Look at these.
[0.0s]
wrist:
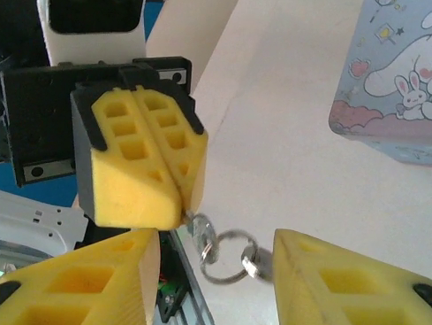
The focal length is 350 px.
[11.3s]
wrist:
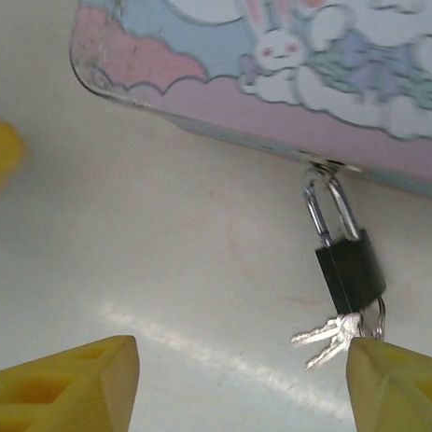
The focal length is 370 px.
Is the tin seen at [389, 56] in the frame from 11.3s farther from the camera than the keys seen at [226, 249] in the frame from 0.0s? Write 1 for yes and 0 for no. 0
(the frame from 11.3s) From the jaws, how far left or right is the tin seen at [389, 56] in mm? 36 millimetres to the right
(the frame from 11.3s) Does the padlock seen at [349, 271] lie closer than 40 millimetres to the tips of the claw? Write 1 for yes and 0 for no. 0
